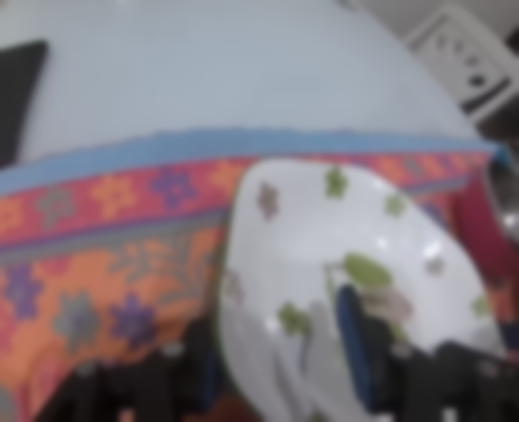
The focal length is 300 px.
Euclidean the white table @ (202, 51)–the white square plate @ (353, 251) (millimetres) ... 241
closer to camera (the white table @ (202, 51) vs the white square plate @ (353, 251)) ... white square plate
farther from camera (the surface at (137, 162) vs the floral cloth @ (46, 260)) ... surface at (137, 162)
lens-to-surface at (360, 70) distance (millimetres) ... 363
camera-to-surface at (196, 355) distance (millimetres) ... 78
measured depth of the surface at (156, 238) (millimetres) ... 155
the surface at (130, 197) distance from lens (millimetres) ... 162
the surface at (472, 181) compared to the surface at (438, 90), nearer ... surface at (472, 181)
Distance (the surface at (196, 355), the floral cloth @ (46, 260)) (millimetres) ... 108
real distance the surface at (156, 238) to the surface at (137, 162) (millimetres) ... 53
